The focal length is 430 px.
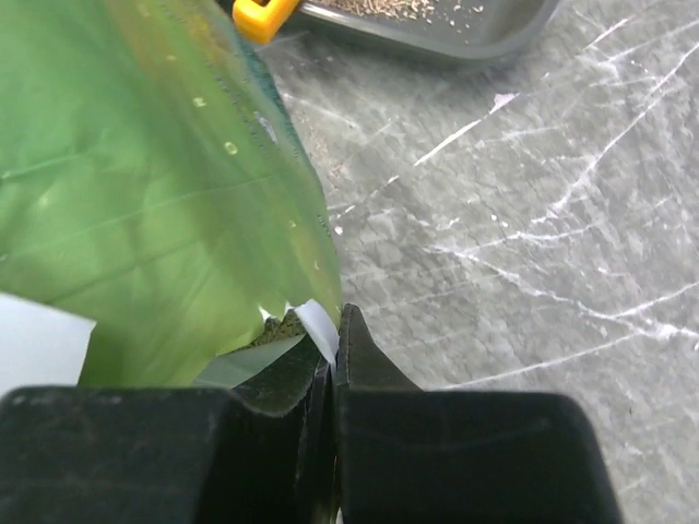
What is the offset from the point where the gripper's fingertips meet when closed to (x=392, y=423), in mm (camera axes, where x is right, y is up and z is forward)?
(8, 6, -117)

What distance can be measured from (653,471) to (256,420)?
44.0 cm

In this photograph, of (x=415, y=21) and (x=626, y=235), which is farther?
(x=626, y=235)

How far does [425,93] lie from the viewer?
12.85 inches

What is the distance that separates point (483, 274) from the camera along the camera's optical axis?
33.7 cm

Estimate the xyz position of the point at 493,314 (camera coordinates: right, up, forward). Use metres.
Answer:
(0.107, -0.044, 0.340)

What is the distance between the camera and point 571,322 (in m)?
0.345

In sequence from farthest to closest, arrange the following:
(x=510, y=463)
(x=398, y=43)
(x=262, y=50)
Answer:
(x=262, y=50), (x=398, y=43), (x=510, y=463)

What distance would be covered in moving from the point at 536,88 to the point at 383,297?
20.2 cm

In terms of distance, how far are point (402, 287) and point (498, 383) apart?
0.363ft

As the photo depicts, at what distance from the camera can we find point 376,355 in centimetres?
9.7

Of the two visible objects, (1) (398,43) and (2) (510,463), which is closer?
(2) (510,463)

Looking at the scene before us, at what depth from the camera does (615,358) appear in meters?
0.350

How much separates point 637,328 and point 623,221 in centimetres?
8.9

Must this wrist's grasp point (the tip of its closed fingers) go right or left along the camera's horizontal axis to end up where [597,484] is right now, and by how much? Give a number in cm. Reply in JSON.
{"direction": "right", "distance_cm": 2.2}

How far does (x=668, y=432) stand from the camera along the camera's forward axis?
35.8 centimetres

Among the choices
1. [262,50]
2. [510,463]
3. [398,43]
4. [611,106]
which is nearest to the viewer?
[510,463]

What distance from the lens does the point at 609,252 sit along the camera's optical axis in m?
0.345

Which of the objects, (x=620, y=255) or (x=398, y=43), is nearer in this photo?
(x=398, y=43)

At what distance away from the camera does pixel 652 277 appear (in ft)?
1.145

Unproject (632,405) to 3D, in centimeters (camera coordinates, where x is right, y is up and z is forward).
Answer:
(22.9, -12.1, 35.3)

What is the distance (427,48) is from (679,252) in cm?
26.9

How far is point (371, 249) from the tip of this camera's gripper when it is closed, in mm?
182

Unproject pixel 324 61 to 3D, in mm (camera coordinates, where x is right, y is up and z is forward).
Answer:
(-25, 148, 319)

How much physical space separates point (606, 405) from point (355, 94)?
322 mm

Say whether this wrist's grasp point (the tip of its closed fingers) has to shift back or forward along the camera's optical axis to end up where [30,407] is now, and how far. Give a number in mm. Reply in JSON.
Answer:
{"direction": "back", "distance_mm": 116}

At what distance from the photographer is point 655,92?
341 mm
